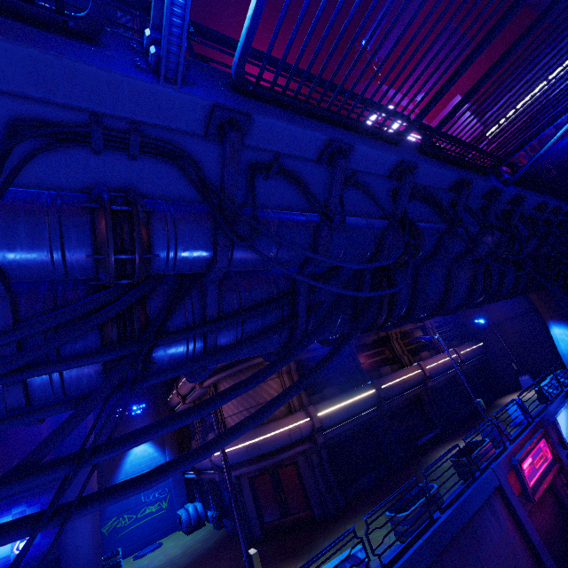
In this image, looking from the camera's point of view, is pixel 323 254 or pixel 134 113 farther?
pixel 323 254

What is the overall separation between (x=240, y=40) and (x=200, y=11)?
65652 millimetres

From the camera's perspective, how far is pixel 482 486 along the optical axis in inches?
410

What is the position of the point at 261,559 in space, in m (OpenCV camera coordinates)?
(-0.94, 11.40, 11.75)

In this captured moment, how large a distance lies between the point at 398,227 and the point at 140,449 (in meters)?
25.6

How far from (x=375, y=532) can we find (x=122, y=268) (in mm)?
13046

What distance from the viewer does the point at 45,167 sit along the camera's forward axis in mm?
2760

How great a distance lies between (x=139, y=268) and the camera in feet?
9.62

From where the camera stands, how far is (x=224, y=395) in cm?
313

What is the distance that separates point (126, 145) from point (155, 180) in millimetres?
542

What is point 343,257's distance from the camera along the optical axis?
186 inches

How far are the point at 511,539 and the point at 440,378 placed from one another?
11.4m

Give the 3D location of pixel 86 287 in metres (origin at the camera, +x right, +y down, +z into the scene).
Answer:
(-2.29, 0.05, 3.29)

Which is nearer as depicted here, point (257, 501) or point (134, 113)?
point (134, 113)

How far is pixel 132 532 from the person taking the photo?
63.8 feet

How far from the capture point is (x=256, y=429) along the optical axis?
13891mm

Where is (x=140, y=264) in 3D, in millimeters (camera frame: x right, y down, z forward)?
(-1468, -195, 2908)

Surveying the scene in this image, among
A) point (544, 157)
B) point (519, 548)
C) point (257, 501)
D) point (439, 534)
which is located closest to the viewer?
point (544, 157)

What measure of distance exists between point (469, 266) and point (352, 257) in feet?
18.9

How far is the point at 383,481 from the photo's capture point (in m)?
15.0

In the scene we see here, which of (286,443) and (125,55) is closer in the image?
(125,55)

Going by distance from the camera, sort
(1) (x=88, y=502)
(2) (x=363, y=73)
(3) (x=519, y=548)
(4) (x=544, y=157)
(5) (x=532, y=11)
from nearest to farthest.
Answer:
(1) (x=88, y=502) → (2) (x=363, y=73) → (4) (x=544, y=157) → (3) (x=519, y=548) → (5) (x=532, y=11)

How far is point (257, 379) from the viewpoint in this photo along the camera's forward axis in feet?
11.1
